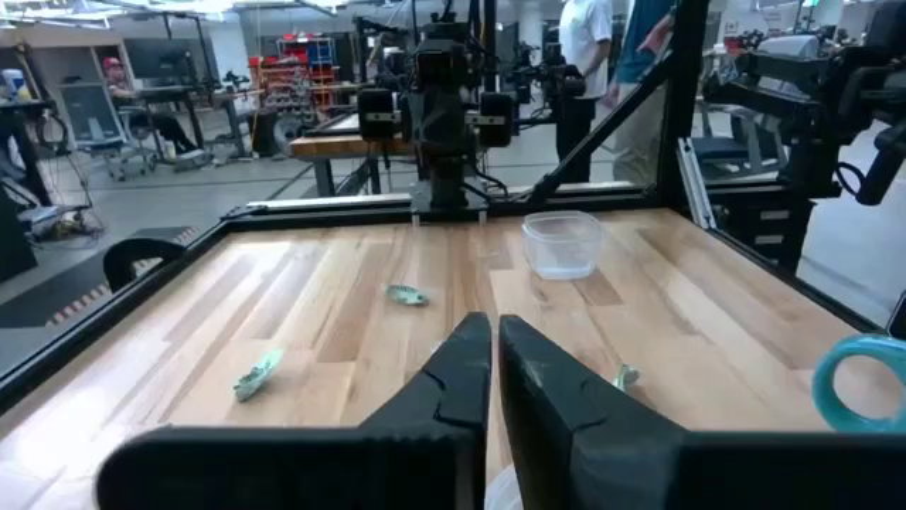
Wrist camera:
Shift the hand to face the teal mug: how much over and up or down? A rough figure will do. Reply in plain English. Answer: The sideways and vertical offset from the gripper's axis to the teal mug is 22 centimetres right and 7 centimetres down.
Tool tip moves 6.8 centimetres along its heading. Still short of the teal mug afterwards? Answer yes or no. Answer: Yes
